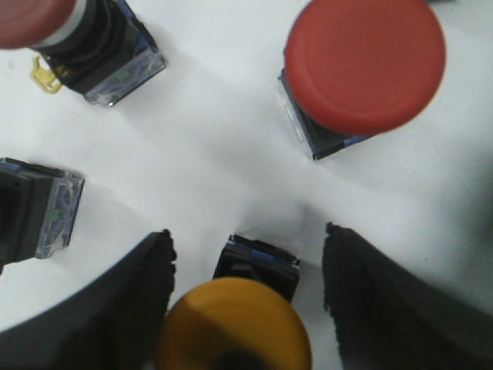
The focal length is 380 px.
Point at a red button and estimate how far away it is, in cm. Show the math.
Position in the image: (365, 59)
Edges: (285, 67), (444, 67)
Span in the image = 444 - 285 = 159 px
Actual span ≈ 3.8 cm
Depth = focal length * actual span / span in the image = 380 * 3.8 / 159 = 9.1 cm
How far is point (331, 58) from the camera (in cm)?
9.1
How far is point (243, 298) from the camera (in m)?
0.091
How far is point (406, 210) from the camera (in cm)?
16.1
